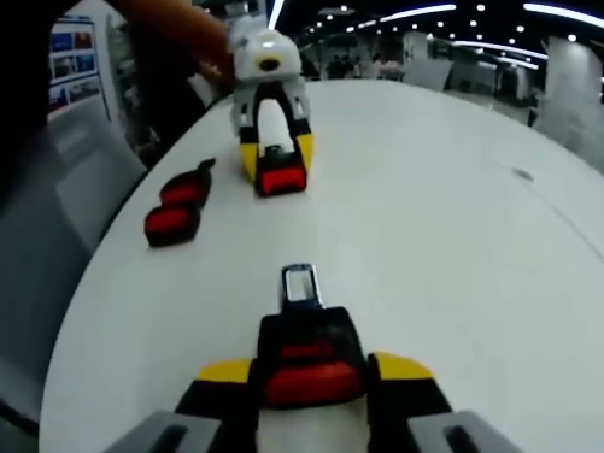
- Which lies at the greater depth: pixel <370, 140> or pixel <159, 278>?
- Pixel <370, 140>.
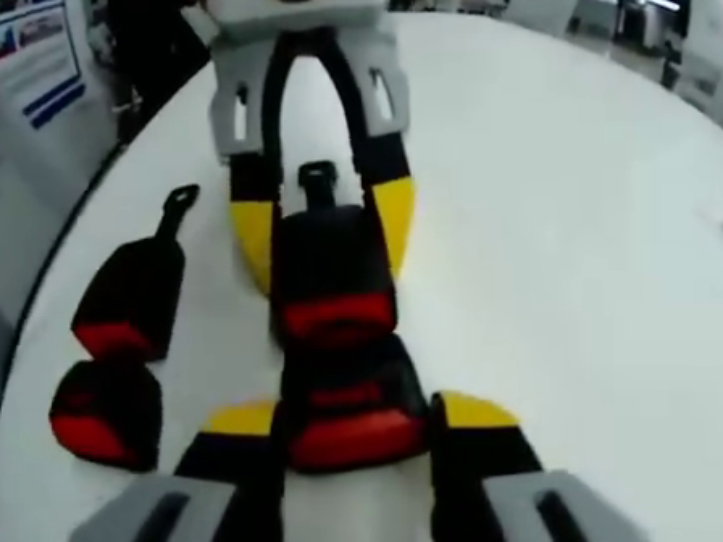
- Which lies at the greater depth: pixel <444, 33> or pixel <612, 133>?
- Pixel <444, 33>.
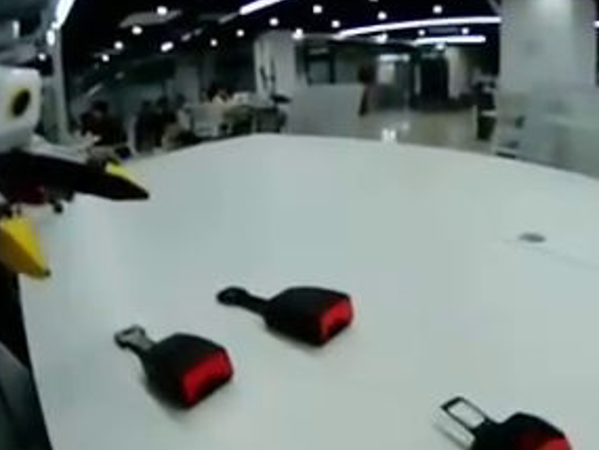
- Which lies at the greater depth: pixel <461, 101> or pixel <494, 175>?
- Pixel <461, 101>.
